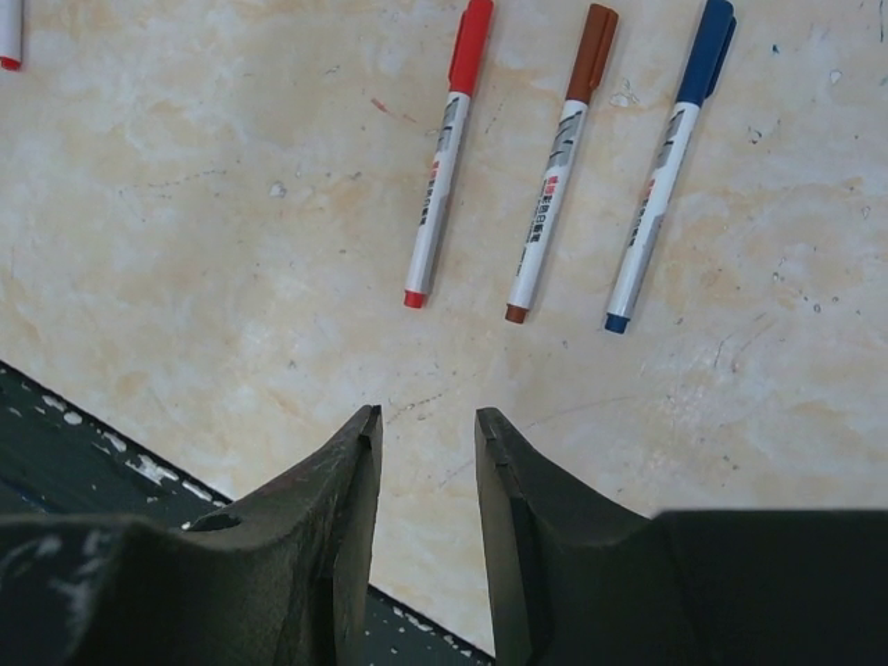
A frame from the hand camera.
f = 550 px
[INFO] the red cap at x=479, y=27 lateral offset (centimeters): right 2.0
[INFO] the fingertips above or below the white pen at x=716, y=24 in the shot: below
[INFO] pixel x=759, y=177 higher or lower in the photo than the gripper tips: higher
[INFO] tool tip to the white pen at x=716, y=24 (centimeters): 20.0
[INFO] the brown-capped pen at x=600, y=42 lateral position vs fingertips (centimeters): right 7.1
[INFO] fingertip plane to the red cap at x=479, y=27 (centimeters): 18.0
